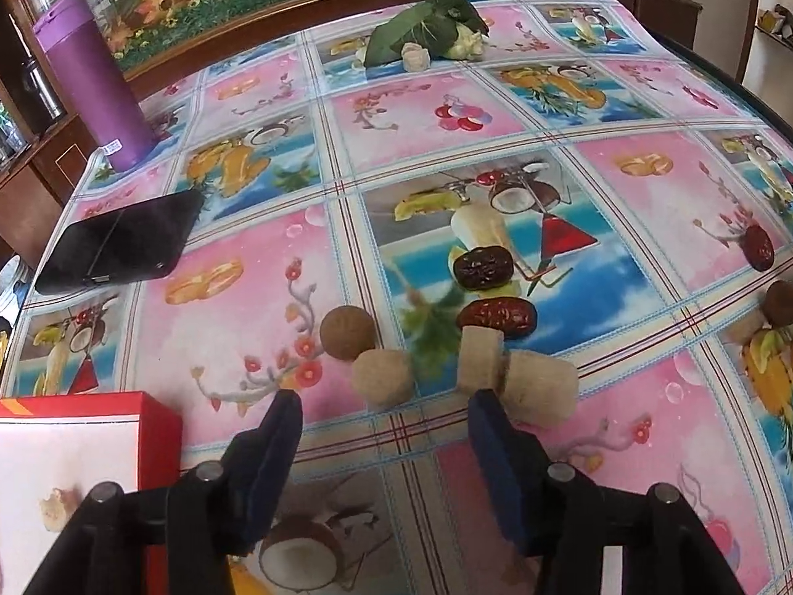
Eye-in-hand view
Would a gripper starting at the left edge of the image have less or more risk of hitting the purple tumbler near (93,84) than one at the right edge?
More.

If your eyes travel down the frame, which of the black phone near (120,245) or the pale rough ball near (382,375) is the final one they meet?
The pale rough ball.

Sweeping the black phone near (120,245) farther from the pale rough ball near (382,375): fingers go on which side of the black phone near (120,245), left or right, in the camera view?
Right.

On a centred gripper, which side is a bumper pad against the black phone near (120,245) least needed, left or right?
Right.

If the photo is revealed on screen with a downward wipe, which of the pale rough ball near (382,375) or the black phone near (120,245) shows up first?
The black phone.

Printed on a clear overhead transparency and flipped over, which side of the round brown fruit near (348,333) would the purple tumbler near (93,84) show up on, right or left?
Right.

